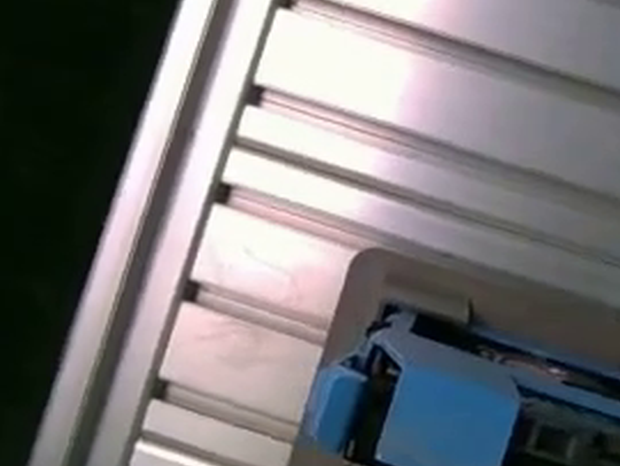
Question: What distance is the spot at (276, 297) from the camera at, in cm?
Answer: 35.6 cm

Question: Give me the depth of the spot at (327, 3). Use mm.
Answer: 353 mm

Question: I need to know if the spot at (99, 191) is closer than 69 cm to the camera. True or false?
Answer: False

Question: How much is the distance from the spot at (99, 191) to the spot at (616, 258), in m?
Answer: 0.944 m

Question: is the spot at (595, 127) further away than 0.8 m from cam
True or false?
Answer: False

